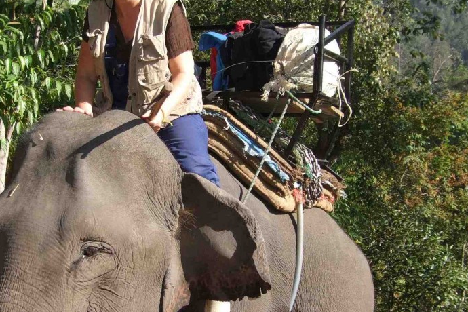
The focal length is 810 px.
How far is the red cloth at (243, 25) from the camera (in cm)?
503.1
